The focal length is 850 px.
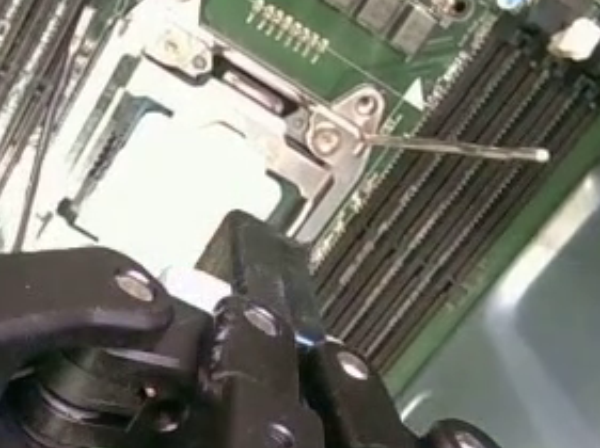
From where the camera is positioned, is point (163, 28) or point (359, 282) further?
point (359, 282)

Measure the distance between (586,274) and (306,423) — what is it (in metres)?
0.155

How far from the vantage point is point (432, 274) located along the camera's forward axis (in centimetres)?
25.4

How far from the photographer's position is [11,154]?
0.225 m

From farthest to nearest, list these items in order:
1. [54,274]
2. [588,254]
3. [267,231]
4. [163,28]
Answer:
[588,254], [163,28], [267,231], [54,274]

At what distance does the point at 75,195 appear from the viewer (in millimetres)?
228

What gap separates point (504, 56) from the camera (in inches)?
9.00

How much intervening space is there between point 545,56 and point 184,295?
0.138m

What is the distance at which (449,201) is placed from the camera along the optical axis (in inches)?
9.67

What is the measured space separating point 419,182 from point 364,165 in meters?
0.017

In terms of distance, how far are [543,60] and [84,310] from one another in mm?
165

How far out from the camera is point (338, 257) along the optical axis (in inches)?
9.76

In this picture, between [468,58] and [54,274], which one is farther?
[468,58]

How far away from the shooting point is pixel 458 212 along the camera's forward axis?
0.802 ft

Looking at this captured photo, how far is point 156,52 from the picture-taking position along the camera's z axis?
0.217 metres

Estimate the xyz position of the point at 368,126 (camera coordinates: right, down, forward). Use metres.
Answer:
(0.018, -0.026, 0.235)

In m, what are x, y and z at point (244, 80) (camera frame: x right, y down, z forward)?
(-0.015, -0.037, 0.223)

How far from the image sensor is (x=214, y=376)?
10.6 cm

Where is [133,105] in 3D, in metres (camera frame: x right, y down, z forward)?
(-0.044, -0.031, 0.221)

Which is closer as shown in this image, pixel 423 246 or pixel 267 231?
pixel 267 231

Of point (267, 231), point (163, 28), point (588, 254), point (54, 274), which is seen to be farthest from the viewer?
point (588, 254)

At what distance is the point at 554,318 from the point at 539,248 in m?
0.027

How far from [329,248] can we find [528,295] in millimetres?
58
